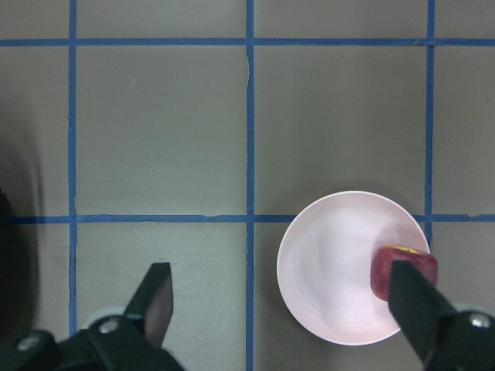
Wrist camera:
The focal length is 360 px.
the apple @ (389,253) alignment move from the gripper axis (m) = 0.143 right / 0.097 down
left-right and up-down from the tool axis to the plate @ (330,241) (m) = 0.083 right / 0.102 down
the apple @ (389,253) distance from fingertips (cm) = 31.0
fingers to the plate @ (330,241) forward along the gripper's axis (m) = 0.307
